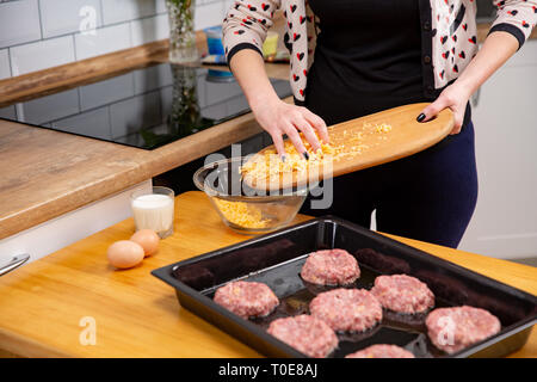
Can you tell if the blue container at [216, 50] is closer to the camera than the brown egg at [125, 253]? Answer yes or no.

No

I'm trying to figure out if the raw meat patty at [460, 327] or point [79, 14] is closer to the camera. Which?

The raw meat patty at [460, 327]

Identify the one closer to the camera: the glass of milk or point [346, 310].

Point [346, 310]

Tell me the distance from the camera to the glass bowl.

About 5.7 ft

Between the brown egg at [125, 253] and point [79, 14], what's the distance?

About 3.1 ft

Estimate the camera's range to point [14, 296].

About 5.2 ft

For this image, determine the depth of point [302, 239].

About 5.5 ft

